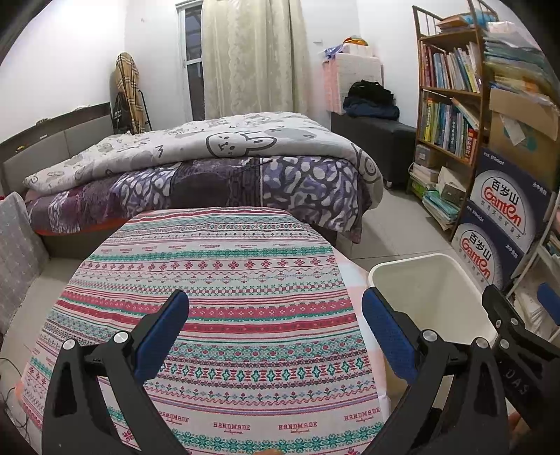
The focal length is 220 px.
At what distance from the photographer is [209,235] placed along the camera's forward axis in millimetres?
436

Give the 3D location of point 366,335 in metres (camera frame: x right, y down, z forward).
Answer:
(0.121, 0.138, 0.245)

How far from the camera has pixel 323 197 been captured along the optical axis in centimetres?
53.7

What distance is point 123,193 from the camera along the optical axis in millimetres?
571

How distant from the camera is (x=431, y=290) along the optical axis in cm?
37.9

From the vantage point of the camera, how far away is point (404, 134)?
0.97 m

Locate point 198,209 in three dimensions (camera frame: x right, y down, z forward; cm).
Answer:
(-20.3, -5.8, 54.1)

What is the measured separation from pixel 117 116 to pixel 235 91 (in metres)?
1.42

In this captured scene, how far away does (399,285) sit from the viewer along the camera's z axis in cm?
37.5

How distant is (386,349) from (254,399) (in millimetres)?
191

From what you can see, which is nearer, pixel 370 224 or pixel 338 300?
pixel 338 300

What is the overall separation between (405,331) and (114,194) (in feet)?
2.62

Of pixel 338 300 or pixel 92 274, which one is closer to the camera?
pixel 338 300

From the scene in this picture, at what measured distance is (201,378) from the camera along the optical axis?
207 mm

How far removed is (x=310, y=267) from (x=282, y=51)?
8.239ft

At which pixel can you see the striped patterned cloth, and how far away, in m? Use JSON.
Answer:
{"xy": [210, 280], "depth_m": 0.346}

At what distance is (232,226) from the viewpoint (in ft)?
1.52

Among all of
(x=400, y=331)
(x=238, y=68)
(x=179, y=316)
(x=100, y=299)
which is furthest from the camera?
(x=238, y=68)
